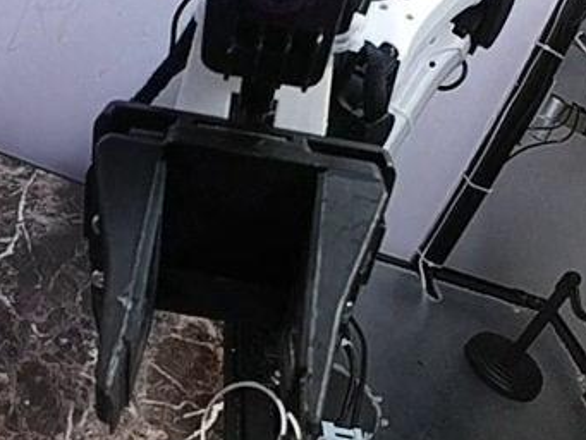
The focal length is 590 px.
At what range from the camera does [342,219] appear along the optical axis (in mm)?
167

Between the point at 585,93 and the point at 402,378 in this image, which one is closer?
the point at 402,378

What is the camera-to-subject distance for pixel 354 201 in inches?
6.73

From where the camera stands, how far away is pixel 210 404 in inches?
18.22

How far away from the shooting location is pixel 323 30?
0.146 meters

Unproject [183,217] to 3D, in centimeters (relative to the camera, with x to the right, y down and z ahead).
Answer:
(-3.5, -0.1, 18.8)

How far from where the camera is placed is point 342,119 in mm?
294

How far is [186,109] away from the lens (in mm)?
193

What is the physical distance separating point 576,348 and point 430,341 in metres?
0.306

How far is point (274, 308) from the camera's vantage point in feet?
0.669

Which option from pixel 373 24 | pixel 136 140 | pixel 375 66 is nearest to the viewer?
pixel 136 140

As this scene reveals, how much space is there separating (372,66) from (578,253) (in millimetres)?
867

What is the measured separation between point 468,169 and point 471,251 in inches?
7.21

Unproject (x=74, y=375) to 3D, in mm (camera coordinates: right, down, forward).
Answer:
(-165, 122, 422)

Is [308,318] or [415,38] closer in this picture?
[308,318]

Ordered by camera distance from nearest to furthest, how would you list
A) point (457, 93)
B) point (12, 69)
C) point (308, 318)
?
1. point (308, 318)
2. point (12, 69)
3. point (457, 93)

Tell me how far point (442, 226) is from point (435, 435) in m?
0.333

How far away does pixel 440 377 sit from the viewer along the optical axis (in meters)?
0.626

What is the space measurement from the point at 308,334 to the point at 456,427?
0.483m

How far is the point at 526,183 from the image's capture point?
0.869 meters

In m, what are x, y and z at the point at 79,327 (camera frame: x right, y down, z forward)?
(-0.177, 0.092, 0.467)

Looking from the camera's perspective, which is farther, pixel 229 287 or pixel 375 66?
pixel 375 66

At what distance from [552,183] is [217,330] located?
62.0 centimetres
